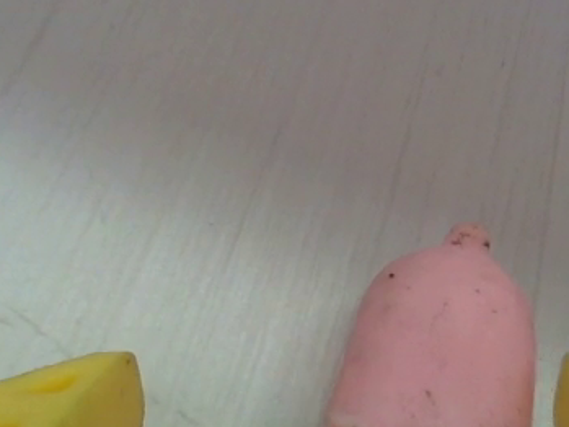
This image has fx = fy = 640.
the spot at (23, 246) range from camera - 12.0 cm
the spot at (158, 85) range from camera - 13.2 cm
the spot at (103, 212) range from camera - 12.2 cm
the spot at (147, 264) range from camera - 11.9 cm
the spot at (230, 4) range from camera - 14.0 cm
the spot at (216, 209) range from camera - 12.3 cm
